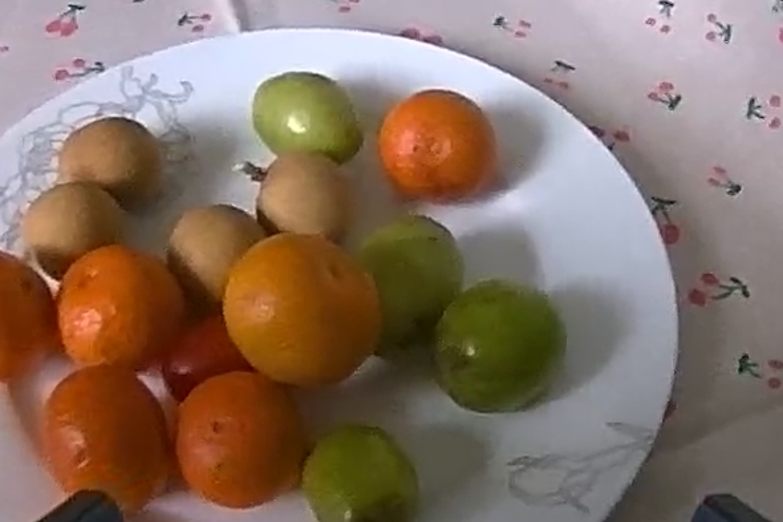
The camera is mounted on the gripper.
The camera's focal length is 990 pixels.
Moving a pointer leftward across the image, is the orange at x=303, y=307 reached after the kiwi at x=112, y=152?
no

If something struck the cherry tomato at x=207, y=348 on its right as seen in the photo, would the cherry tomato at x=207, y=348 move toward the middle or the edge of the frame?
the edge

If the frame were rotated by one half-turn, where would the kiwi sit relative to the orange at x=303, y=307, left or right?
right

Drag the cherry tomato at x=207, y=348 horizontally toward the nearest side edge of the frame. Which of its sides is at the front, right or left?
left

Sweeping upward from the bottom border of the picture, would the orange at x=303, y=307 be reached before the kiwi?
yes

